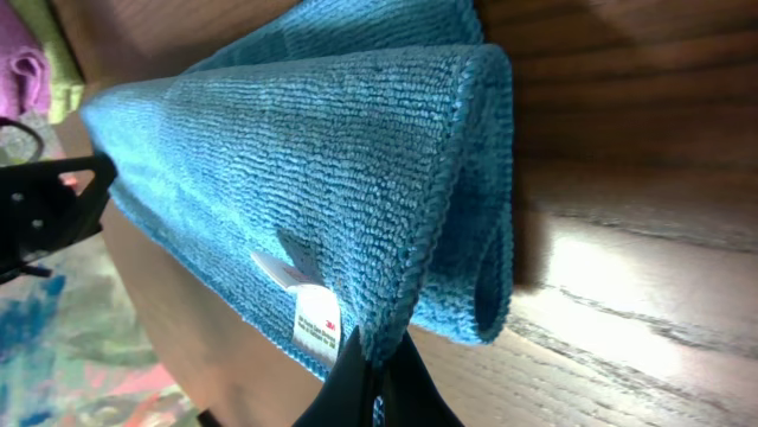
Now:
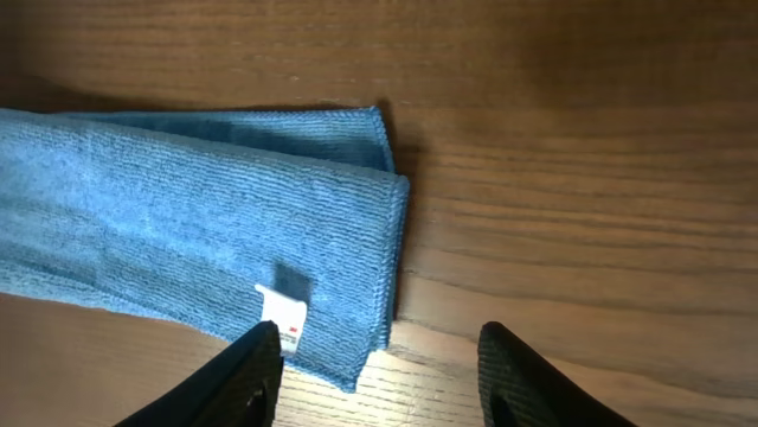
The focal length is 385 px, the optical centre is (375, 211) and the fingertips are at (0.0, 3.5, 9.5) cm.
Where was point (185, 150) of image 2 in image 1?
[230, 78]
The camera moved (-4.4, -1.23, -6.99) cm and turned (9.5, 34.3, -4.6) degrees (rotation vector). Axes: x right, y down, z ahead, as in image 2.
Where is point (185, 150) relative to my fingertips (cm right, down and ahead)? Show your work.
In image 1: (230, 78)
Lens distortion: small
Corrected for the turn = (230, 78) rotated by (-9.5, -34.3, 4.6) degrees = (-126, 64)
Parallax in x = -126 - 185 = -311 px
Pixels from centre = -126 - 375 = -501 px
Depth = (focal length * move right - pixels from centre * move ahead) / parallax = (385 * (-4.4) - (-501) * (-6.99)) / (-311) = (-1694 - 3501.99) / (-311) = -5195.99 / (-311) = 16.7 cm
Right of the camera = (x - centre x) * depth / focal length = (185 - 375) * 16.7 / 385 = -8.2 cm
Down from the camera = (y - centre y) * depth / focal length = (150 - 211) * 16.7 / 385 = -2.6 cm
Offset = (right, down, depth) - fingertips = (-8.2, -2.6, 16.7) - (0.0, 3.5, 9.5) = (-8.2, -6.1, 7.2) cm
Between the fingers? no
